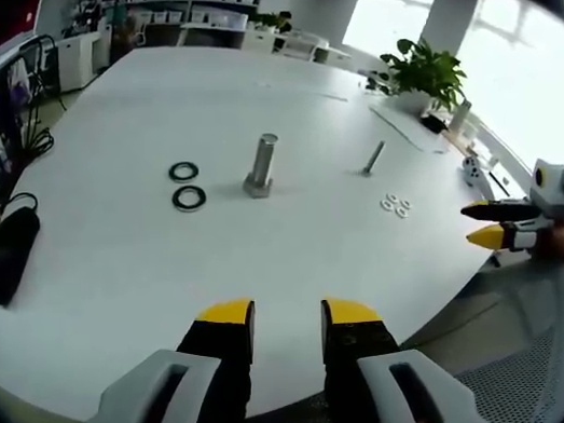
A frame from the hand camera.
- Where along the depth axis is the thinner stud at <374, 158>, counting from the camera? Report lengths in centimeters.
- 32.1cm
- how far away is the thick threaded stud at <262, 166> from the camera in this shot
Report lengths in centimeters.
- 22.9cm
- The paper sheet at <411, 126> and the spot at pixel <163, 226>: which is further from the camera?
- the paper sheet at <411, 126>
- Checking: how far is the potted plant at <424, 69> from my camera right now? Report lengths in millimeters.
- 687mm
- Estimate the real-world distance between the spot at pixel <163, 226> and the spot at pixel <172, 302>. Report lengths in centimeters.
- 7.6cm
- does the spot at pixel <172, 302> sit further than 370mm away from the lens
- no
